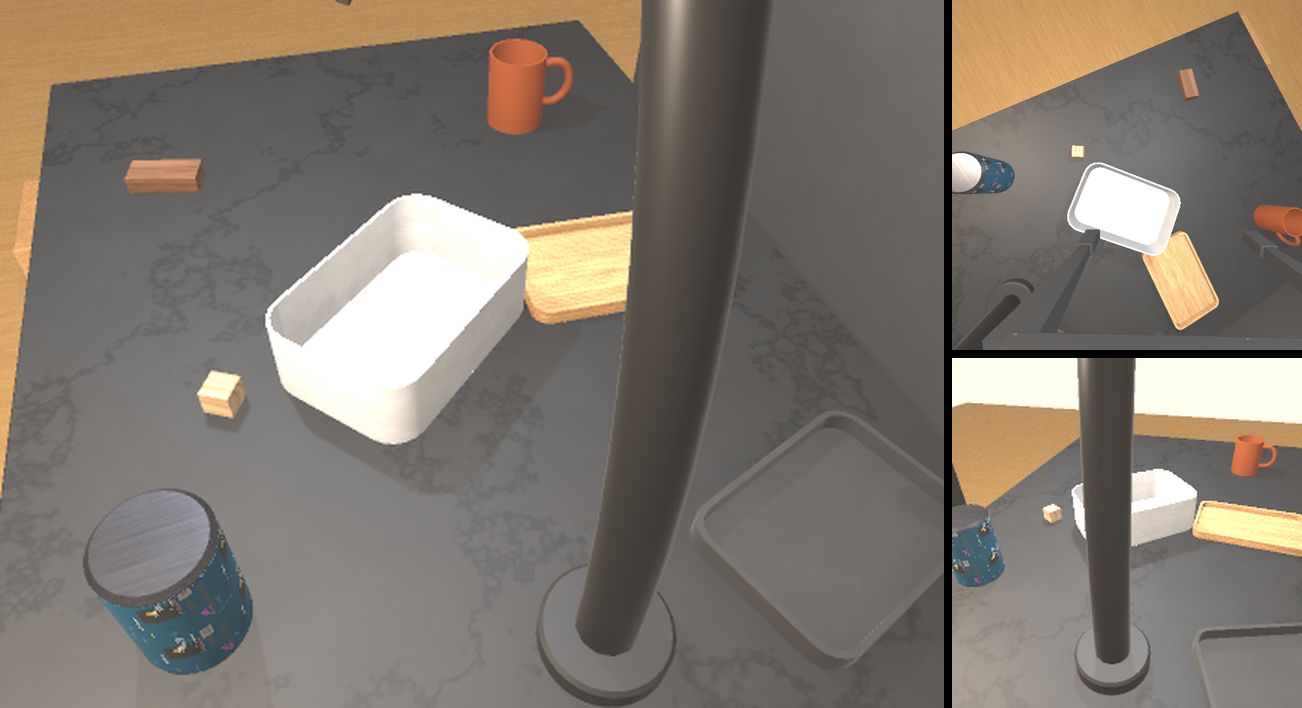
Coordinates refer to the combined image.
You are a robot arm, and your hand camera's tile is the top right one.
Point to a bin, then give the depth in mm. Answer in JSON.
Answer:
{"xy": [1124, 208], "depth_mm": 460}

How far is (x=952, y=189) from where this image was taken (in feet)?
1.086

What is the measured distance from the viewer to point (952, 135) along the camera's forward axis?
44.2cm

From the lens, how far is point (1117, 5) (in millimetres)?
1490

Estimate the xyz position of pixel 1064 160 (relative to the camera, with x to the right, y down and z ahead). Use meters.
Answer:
(-0.147, -0.033, 0.459)

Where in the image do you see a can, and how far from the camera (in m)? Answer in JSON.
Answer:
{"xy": [974, 174], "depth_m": 0.336}

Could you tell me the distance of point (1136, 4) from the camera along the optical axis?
150.7 centimetres

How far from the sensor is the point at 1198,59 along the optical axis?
1.678ft

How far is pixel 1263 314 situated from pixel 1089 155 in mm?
703

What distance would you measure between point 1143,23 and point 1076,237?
172.5cm

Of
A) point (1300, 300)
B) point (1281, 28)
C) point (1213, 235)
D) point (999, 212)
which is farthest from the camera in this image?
point (1281, 28)

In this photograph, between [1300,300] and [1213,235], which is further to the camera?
[1300,300]

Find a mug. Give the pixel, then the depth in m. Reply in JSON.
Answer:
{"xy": [1275, 221], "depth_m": 0.426}

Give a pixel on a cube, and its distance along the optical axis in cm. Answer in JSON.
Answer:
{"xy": [1078, 152], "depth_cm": 43.8}

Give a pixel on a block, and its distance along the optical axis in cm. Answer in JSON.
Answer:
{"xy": [1187, 85], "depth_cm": 48.4}

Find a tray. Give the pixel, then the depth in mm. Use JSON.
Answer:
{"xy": [1182, 281], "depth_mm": 460}

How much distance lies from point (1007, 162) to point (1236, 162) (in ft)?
1.877

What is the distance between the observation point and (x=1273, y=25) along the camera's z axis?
1.615 metres

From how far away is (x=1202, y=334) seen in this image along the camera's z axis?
458 millimetres

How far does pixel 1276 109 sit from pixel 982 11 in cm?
194.1

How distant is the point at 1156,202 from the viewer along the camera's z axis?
0.468 m

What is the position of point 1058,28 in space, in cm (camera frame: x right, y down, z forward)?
(-50.2, -108.7, 143.4)

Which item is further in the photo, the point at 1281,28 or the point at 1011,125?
the point at 1281,28
